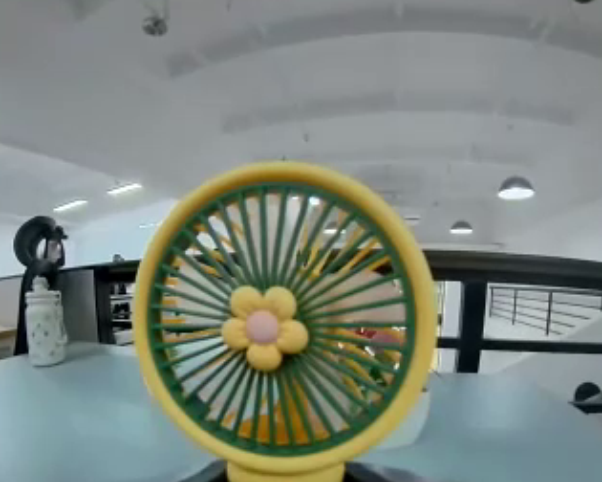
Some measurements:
Find which of the spot at <90, 301> and the spot at <85, 117> lies farther from the camera.

The spot at <85, 117>

am i right that the spot at <486, 188> is further from camera than the spot at <92, 83>
Reply YES or NO.

YES

Is the distance from the camera to the spot at <276, 131> smaller than the distance from the camera to the spot at <129, 159>? Reply YES or NO.

NO

Is the spot at <237, 92> more distant from the camera than 2 m? Reply YES or NO.

YES

